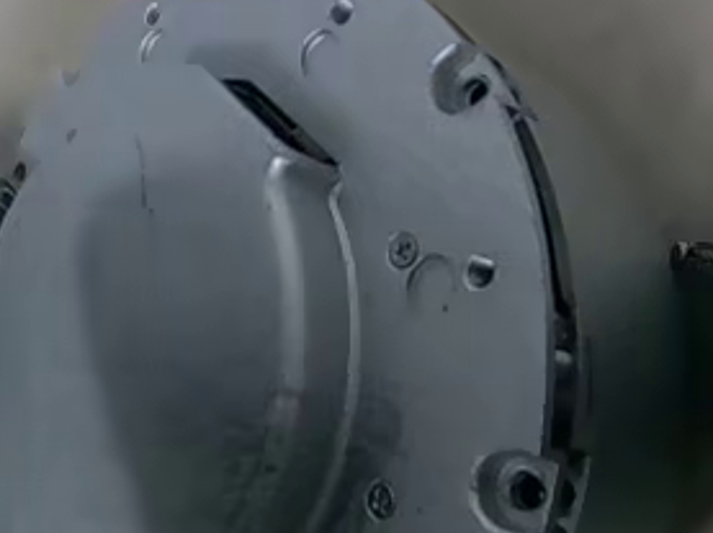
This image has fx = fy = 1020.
> Could you estimate how far the spot at pixel x=114, y=359 is from the camera (cm)? Round it.
10cm
> distance camera the spot at pixel x=598, y=91
(Unit: cm) Round it.
12cm
> Assess if the spot at pixel x=505, y=222 is at a larger distance from the camera than the spot at pixel x=279, y=21. Reply YES or NO.
NO
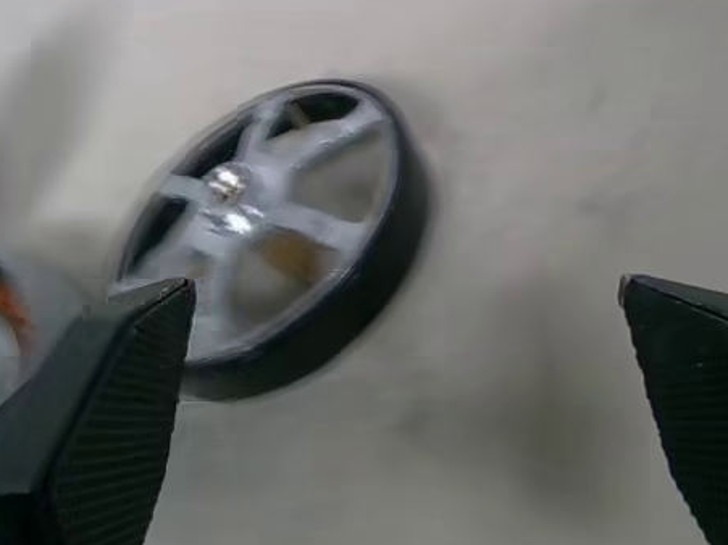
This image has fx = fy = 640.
> Could you estimate how far the spot at pixel x=654, y=392 is from the camera (cm)? Round it.
10cm
> distance camera the spot at pixel x=664, y=439
(Unit: cm) Round it.
9cm
> Assess if the spot at pixel x=622, y=118 is at a larger distance from the camera than the spot at pixel x=499, y=479. Reply YES or NO.
YES
